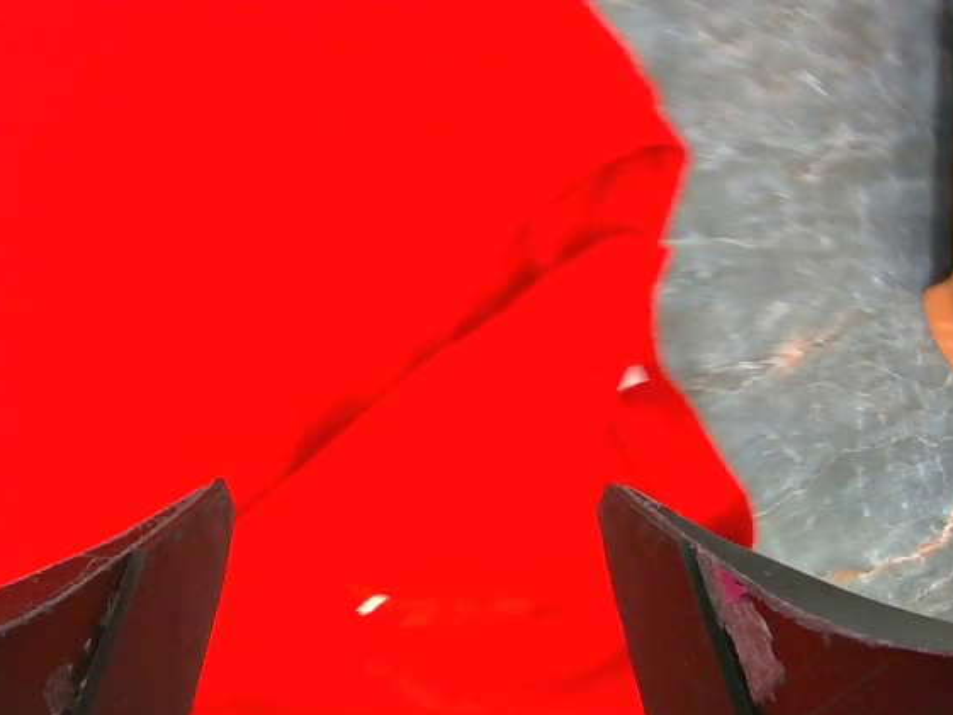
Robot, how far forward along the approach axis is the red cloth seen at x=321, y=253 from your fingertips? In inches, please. 4.2 in
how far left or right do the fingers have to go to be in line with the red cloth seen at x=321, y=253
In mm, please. left: 32 mm
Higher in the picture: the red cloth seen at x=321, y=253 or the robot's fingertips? the red cloth seen at x=321, y=253
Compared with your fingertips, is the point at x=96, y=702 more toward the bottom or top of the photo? bottom
